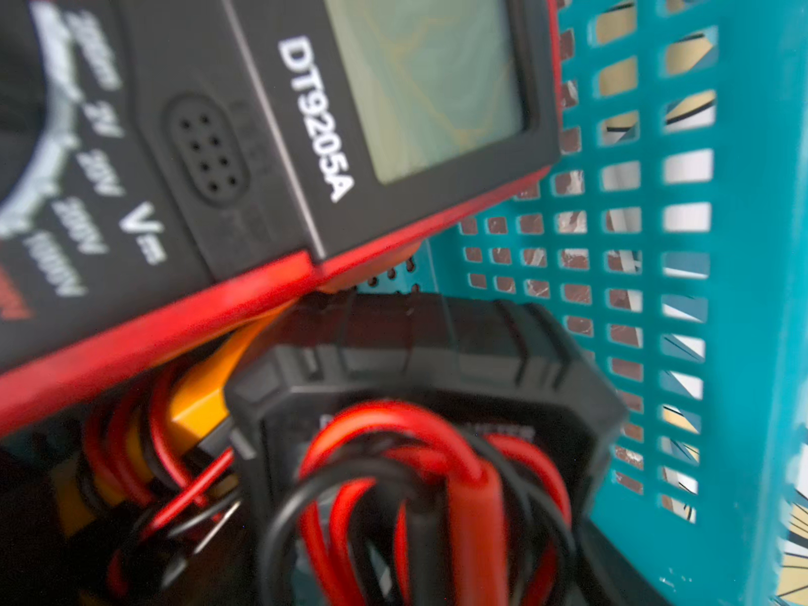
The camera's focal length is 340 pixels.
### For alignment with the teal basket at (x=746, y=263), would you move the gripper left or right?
Right

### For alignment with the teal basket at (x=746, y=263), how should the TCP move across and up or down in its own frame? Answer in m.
Right: 0.073 m / up: 0.061 m

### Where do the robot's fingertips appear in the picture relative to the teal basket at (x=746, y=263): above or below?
Below

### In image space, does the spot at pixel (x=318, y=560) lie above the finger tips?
No

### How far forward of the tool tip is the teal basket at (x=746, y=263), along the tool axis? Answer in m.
0.007 m

